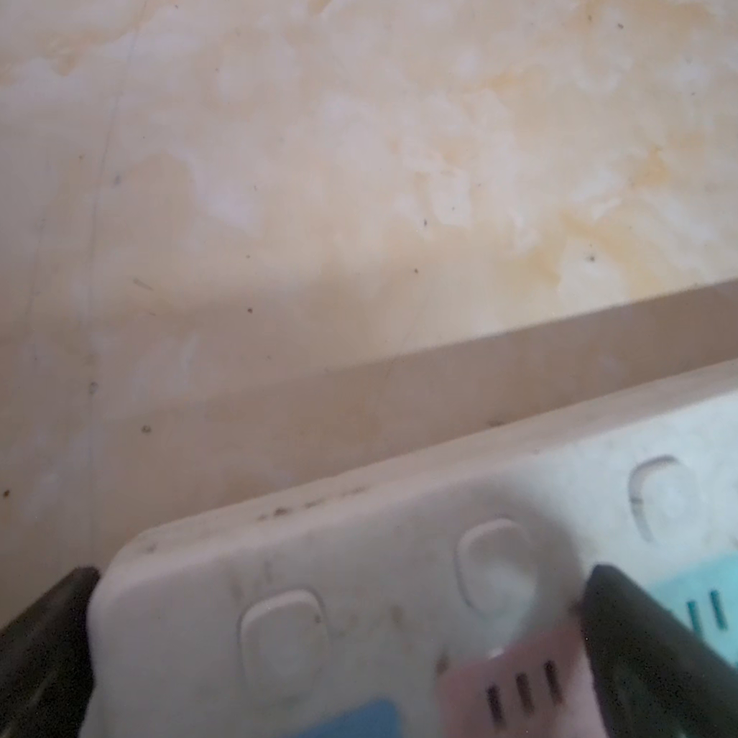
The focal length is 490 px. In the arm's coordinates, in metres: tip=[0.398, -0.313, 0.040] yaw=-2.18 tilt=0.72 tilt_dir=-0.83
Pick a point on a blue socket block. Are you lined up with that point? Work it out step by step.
Blue socket block: pixel (364, 731)
Where the gripper would land if it went straight down: (340, 601)
Offset right in the picture ≈ 0.003 m
Offset up in the picture ≈ -0.017 m
Picture right, in the arm's axes = (cos(yaw), sin(yaw)) = (cos(-2.18), sin(-2.18)) = (-0.572, -0.820)
Picture up, in the arm's axes = (-sin(yaw), cos(yaw)) = (0.820, -0.572)
Move = offset right × picture right + offset up × picture up = 0.003 × (-0.572, -0.820) + (-0.017) × (0.820, -0.572) = (-0.016, 0.007) m
Target = tip + move = (0.398, -0.313) + (-0.016, 0.007) = (0.382, -0.306) m
Distance to move = √((-0.016)² + 0.007²) = 0.017 m
Lined up (within 0.02 m)? 0.017 < 0.02, so yes
